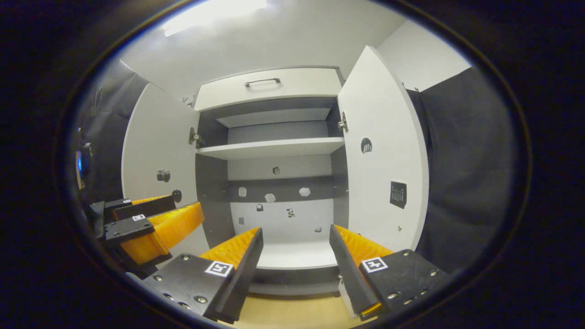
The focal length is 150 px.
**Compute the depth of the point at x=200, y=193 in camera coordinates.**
0.364 m, roughly.

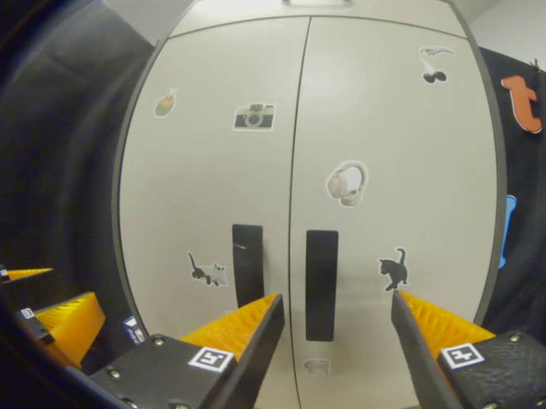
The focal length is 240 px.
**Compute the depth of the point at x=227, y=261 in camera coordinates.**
0.246 m, roughly.

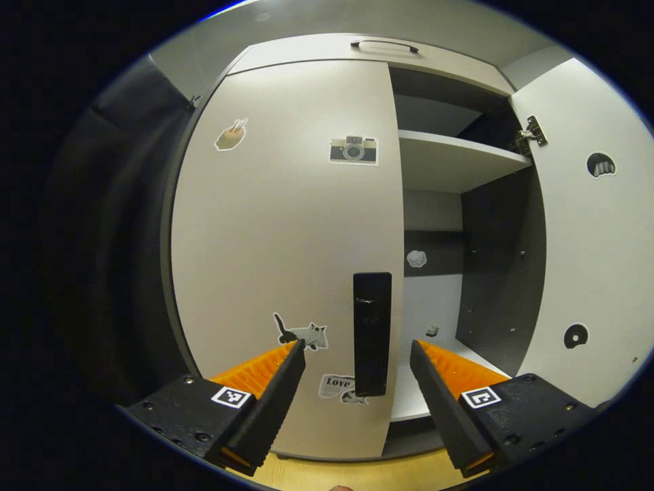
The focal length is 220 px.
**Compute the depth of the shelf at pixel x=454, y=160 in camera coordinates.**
0.276 m, roughly.

